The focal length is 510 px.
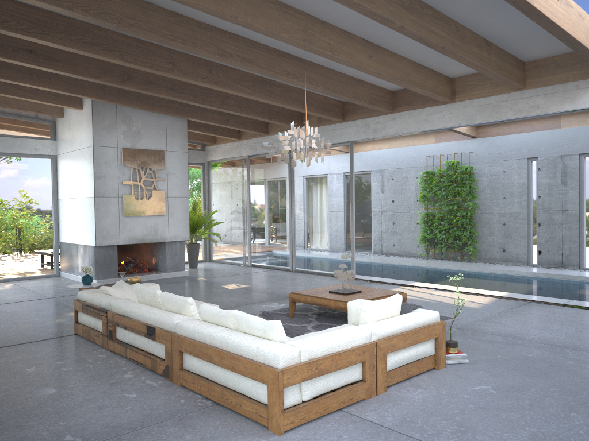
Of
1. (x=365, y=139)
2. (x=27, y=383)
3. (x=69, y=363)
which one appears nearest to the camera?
(x=27, y=383)

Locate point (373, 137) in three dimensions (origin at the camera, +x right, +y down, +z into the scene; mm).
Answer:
(1477, -1553, 9528)

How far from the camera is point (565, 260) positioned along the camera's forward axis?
11.1 m

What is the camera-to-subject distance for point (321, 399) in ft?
11.5

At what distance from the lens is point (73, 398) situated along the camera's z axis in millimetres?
3966

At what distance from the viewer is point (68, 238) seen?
10849 millimetres

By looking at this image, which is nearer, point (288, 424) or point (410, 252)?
point (288, 424)

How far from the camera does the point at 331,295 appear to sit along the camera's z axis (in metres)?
6.37

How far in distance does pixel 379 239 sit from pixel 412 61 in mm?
7932

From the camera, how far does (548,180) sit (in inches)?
446

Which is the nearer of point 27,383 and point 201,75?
point 27,383

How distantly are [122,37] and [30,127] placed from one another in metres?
5.14

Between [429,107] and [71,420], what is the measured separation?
715 centimetres

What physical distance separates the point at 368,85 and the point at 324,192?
2.73 metres

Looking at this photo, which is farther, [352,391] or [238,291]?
[238,291]

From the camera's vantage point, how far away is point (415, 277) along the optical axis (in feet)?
35.0

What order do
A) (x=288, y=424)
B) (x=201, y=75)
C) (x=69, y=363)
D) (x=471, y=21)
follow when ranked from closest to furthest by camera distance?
1. (x=288, y=424)
2. (x=69, y=363)
3. (x=471, y=21)
4. (x=201, y=75)

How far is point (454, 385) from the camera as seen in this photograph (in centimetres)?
412

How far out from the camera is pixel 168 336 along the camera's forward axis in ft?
14.2

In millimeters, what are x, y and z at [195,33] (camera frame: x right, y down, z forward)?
(-1247, -2353, 6410)

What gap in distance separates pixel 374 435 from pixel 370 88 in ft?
21.7

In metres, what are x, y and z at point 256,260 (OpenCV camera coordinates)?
(-0.92, 0.98, 12.50)

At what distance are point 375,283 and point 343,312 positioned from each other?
268 cm
